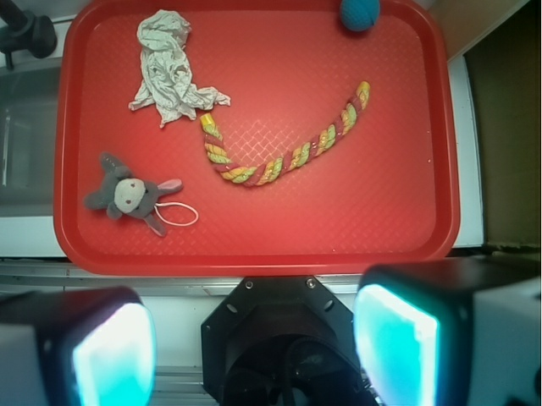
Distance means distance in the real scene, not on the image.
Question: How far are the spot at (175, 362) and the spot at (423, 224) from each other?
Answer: 11.2 inches

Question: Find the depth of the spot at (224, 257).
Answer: 10.7 inches

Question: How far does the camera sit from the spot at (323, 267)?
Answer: 10.4 inches

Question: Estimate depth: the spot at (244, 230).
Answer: 10.8 inches

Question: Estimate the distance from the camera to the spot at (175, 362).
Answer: 10.6 inches

